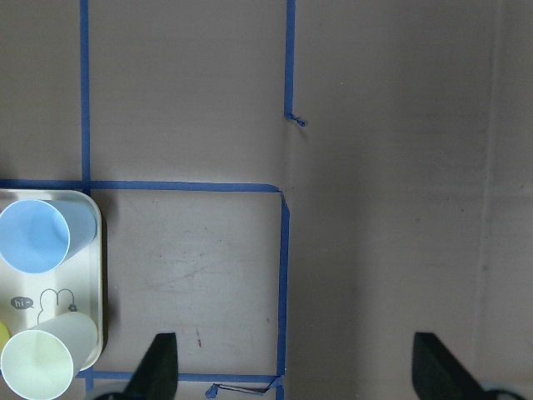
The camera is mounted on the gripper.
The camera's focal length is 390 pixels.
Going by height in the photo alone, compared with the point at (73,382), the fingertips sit higher.
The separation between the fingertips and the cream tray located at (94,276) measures 39 cm.
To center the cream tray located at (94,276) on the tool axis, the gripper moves 23 cm left and 7 cm down.
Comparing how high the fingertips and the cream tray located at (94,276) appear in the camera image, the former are lower.
